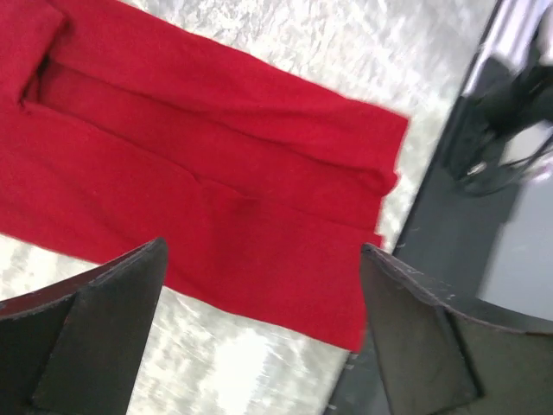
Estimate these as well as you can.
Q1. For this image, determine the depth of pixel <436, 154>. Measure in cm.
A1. approximately 41.9 cm

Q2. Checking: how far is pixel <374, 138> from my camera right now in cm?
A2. approximately 39.5 cm

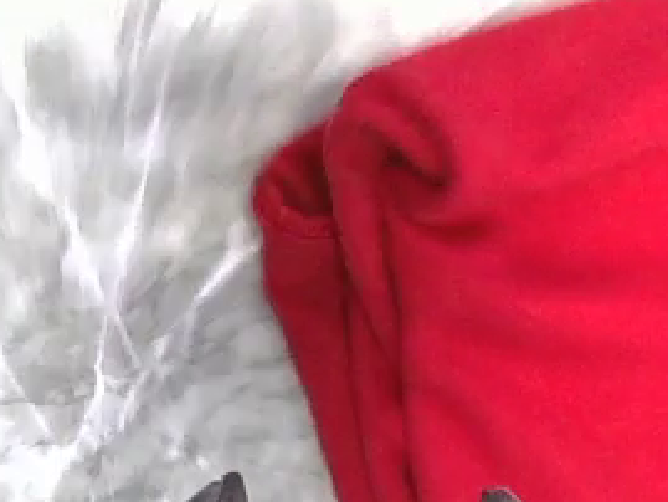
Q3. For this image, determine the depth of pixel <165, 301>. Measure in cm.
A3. approximately 20.7 cm

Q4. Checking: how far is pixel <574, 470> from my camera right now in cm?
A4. approximately 23.7 cm

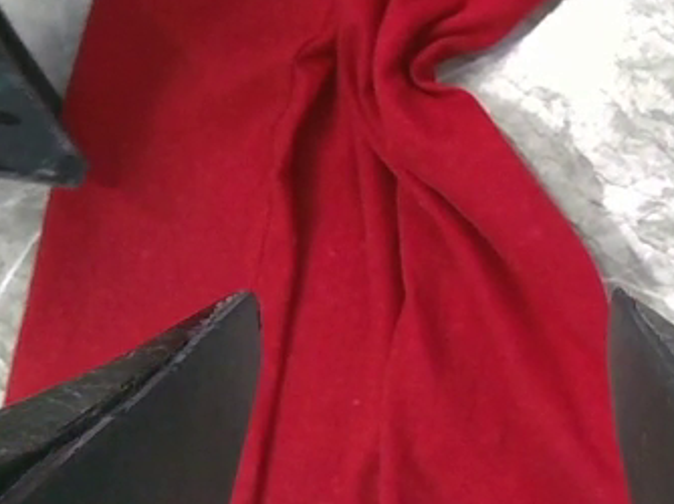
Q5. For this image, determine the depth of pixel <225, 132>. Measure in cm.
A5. approximately 32.7 cm

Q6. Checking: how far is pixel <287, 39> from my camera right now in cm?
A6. approximately 31.4 cm

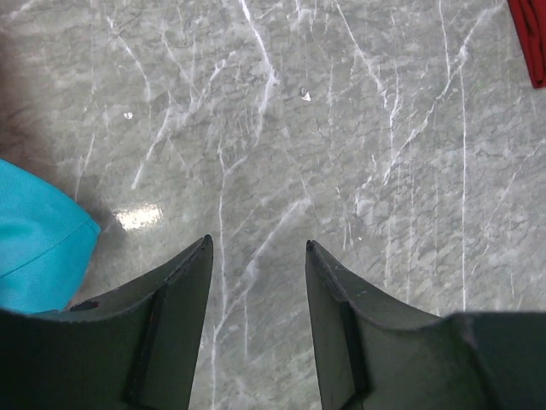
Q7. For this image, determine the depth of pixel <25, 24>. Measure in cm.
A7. approximately 28.1 cm

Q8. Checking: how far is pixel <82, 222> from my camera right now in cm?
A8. approximately 20.7 cm

